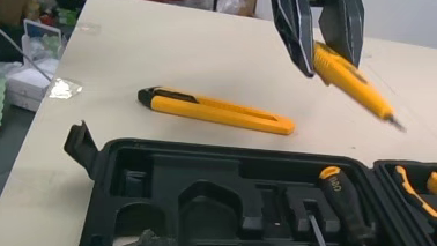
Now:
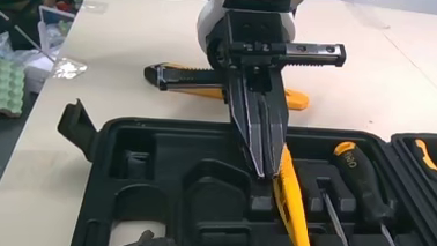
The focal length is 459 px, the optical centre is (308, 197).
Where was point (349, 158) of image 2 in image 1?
[334, 182]
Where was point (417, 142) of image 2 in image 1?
[398, 169]
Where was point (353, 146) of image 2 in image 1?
[338, 170]
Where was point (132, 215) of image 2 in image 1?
[132, 230]
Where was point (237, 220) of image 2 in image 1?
[229, 237]
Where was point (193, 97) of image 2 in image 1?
[187, 120]
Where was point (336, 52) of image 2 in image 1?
moved
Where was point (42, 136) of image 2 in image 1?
[39, 155]
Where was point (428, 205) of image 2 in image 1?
[406, 227]
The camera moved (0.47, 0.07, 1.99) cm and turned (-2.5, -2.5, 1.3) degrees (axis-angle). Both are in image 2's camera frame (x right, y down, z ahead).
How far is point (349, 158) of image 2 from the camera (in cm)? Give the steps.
Match in image 1: (334, 182)
Lens distortion: small
Without the rotation = (334, 182) rotated by (2.5, 2.5, -1.3) degrees = (354, 161)
Shift in x = 354 - 349 = 5 px, too small to triangulate
Estimated depth ≈ 30.4 cm
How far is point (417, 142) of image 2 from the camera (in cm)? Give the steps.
Match in image 1: (398, 169)
Lens distortion: small
Without the rotation = (398, 169) rotated by (2.5, 2.5, -1.3) degrees = (418, 146)
Shift in y = 146 - 142 = 4 px, too small to triangulate
Estimated depth ≈ 33.5 cm
